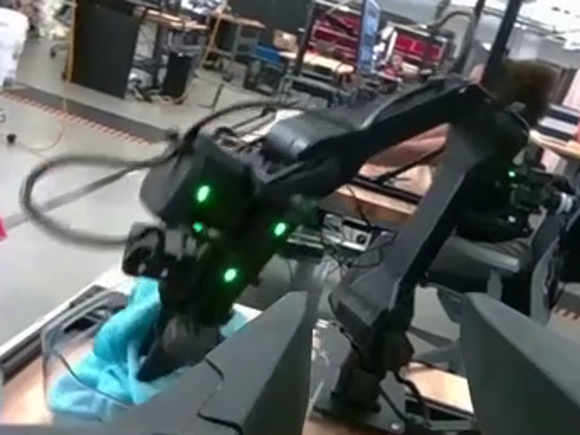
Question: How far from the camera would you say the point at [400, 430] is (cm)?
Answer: I'd say 64.2 centimetres.

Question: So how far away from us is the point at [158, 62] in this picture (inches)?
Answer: Its depth is about 228.8 inches.

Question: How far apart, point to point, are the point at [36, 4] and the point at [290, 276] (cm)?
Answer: Approximately 431.1 centimetres.

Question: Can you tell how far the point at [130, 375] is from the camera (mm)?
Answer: It's roughly 520 millimetres from the lens.

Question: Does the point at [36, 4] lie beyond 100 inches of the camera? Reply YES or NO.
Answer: YES

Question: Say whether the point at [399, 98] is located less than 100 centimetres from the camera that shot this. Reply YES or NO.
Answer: YES

